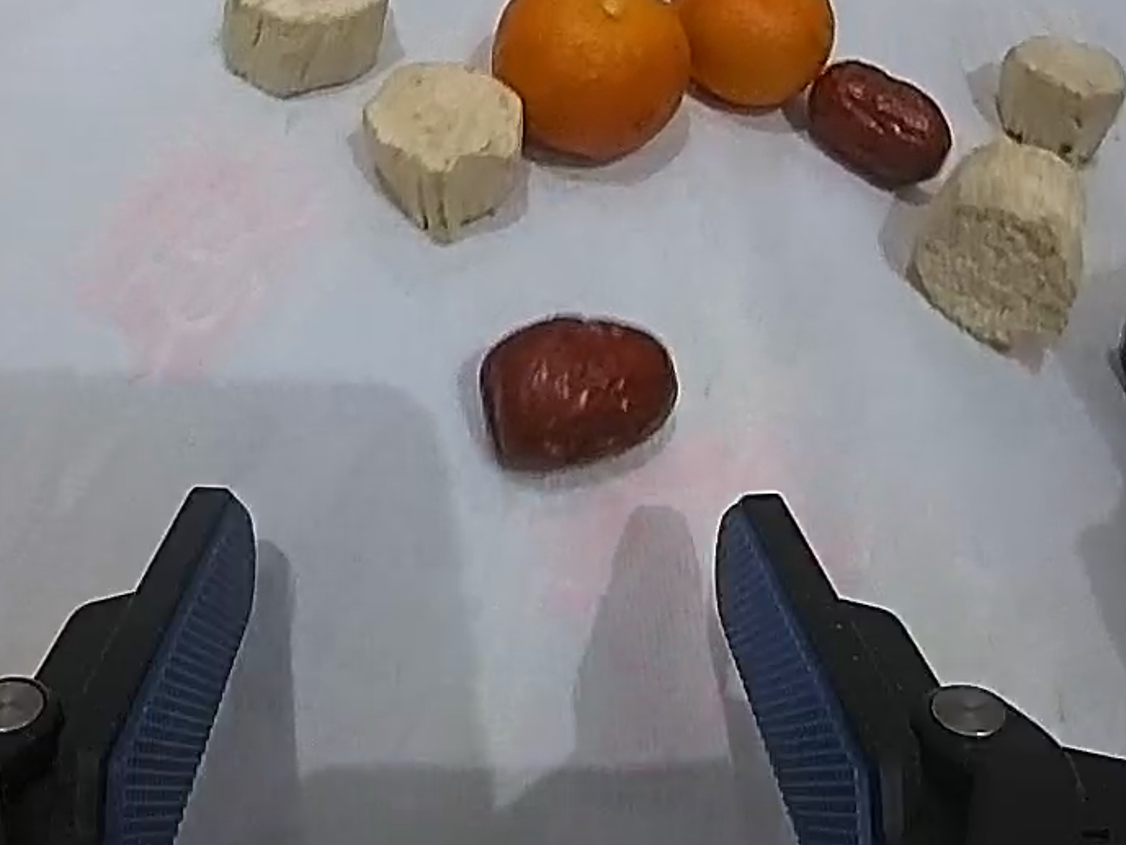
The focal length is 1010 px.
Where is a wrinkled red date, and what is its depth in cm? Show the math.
Location: (571, 384)
Endpoints: (486, 411), (671, 365)
Size in the image = sqrt((671 - 486)**2 + (411 - 365)**2) = 191 px
True size ~ 2.7 cm
Depth = focal length * true size / size in the image = 1010 * 2.7 / 191 = 14.3 cm
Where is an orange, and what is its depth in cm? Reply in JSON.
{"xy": [760, 23], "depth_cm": 17.3}
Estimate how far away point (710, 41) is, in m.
0.176
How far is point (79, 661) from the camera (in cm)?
8.5
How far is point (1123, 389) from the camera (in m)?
0.165
